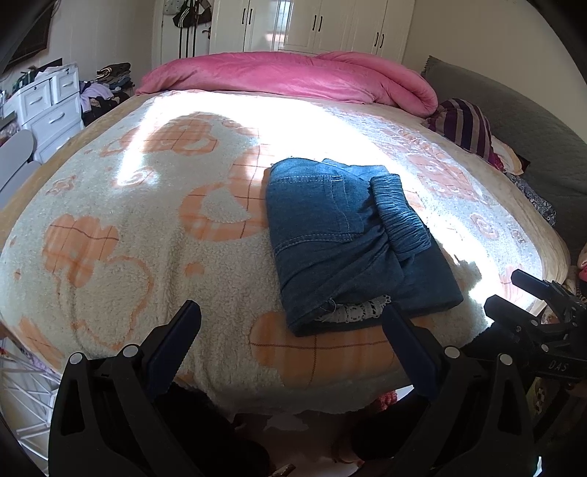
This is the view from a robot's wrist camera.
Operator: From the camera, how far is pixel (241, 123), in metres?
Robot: 0.429
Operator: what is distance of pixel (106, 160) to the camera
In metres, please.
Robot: 0.279
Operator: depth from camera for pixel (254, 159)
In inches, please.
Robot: 12.7
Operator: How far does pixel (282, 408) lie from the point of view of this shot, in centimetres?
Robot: 16.7
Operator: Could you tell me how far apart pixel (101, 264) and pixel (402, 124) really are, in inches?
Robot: 39.2
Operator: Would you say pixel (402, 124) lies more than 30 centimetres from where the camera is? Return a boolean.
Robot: true
